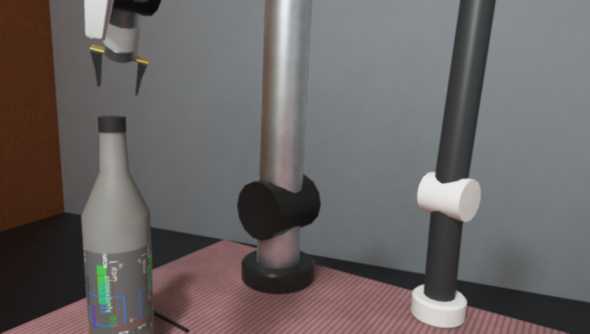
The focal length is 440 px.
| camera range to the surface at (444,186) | 61.5 centimeters |
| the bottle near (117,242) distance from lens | 49.2 centimeters |
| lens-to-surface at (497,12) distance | 257.8 centimeters |
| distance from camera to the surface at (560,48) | 249.4 centimeters |
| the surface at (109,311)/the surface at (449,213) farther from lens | the surface at (449,213) |
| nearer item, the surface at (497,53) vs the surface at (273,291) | the surface at (273,291) |
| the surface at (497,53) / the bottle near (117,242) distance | 266.1 centimeters |
